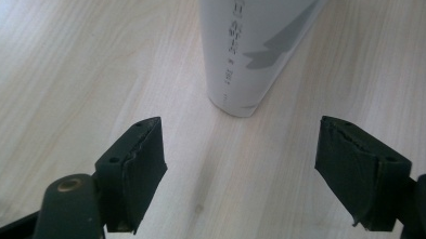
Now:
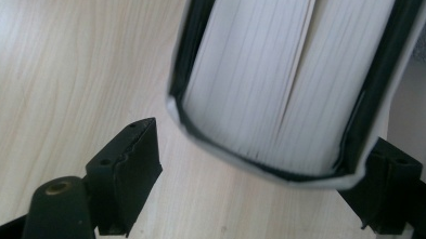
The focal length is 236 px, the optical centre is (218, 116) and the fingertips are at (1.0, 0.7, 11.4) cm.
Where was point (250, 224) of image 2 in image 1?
[240, 206]
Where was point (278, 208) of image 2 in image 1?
[281, 187]
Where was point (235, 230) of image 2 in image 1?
[216, 213]
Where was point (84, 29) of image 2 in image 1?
out of view
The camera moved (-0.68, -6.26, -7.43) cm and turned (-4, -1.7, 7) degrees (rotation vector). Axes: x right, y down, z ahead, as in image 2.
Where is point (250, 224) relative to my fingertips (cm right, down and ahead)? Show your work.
Match in image 1: (240, 206)
Lens distortion: small
Without the rotation = (240, 206) rotated by (4, 1.7, -7) degrees = (256, 184)
Disparity in y = 184 - 224 = -40 px
Pixels from centre = 184 - 116 = 68 px
Depth = (focal length * move down - pixels from centre * move ahead) / disparity = (236 * (-6.26) - 68 * (-7.43)) / (-40) = (-1477.36 - (-505.24)) / (-40) = -972.12 / (-40) = 24.3 cm
Right of the camera = (x - centre x) * depth / focal length = (250 - 218) * 24.3 / 236 = 3.3 cm
Down from the camera = (y - centre y) * depth / focal length = (224 - 116) * 24.3 / 236 = 11.1 cm
Offset = (right, down, depth) - fingertips = (3.3, 11.1, 24.3) - (1.0, 0.7, 11.4) = (2.3, 10.4, 12.9) cm
Between the fingers? no
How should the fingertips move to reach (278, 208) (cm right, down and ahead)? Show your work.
Match in image 1: (281, 187)
Lens distortion: small
Without the rotation = (281, 187) rotated by (4, 1.7, -7) degrees = (295, 161)
Disparity in y = 161 - 208 = -47 px
Pixels from centre = 161 - 116 = 45 px
Depth = (focal length * move down - pixels from centre * move ahead) / disparity = (236 * (-6.26) - 45 * (-7.43)) / (-47) = (-1477.36 - (-334.35)) / (-47) = -1143.01 / (-47) = 24.3 cm
Right of the camera = (x - centre x) * depth / focal length = (278 - 218) * 24.3 / 236 = 6.2 cm
Down from the camera = (y - centre y) * depth / focal length = (208 - 116) * 24.3 / 236 = 9.5 cm
Offset = (right, down, depth) - fingertips = (6.2, 9.5, 24.3) - (1.0, 0.7, 11.4) = (5.2, 8.8, 12.9) cm
Between the fingers? no
